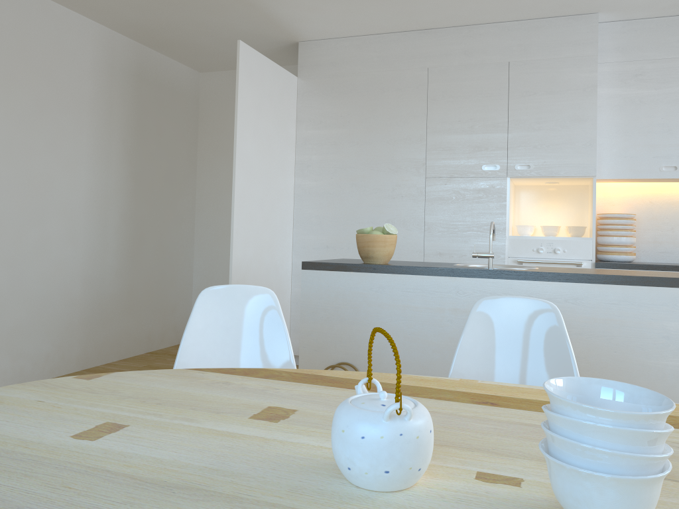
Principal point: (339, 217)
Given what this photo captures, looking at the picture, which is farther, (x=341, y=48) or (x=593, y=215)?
(x=341, y=48)

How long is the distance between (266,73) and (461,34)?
4.92 feet

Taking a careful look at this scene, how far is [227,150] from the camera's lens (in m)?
5.80

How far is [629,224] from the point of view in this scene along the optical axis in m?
4.32

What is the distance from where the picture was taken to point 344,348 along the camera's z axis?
277 cm

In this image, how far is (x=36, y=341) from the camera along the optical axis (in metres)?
4.10

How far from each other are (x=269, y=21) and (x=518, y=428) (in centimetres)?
397

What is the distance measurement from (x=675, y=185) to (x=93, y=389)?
4.45 metres

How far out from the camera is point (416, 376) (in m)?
1.48

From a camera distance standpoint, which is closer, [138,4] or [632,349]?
[632,349]

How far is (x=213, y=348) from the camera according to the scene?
76.2 inches

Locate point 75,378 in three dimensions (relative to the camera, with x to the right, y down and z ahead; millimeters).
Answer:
(-614, 374, 1364)

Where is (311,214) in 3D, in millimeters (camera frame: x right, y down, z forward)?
(-225, -25, 4804)

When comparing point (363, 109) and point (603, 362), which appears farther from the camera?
point (363, 109)

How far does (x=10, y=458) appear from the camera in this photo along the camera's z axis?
0.87 metres

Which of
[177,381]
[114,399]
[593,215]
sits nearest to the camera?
[114,399]

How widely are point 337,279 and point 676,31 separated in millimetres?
3169

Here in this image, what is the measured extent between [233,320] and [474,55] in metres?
3.20

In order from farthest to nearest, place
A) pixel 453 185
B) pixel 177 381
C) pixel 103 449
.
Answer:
pixel 453 185 → pixel 177 381 → pixel 103 449

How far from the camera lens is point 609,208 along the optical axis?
459cm

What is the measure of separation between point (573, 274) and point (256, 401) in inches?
66.3

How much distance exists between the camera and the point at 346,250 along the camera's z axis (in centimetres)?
469

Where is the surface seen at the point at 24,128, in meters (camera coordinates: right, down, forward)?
(-2.14, -0.61, 3.98)
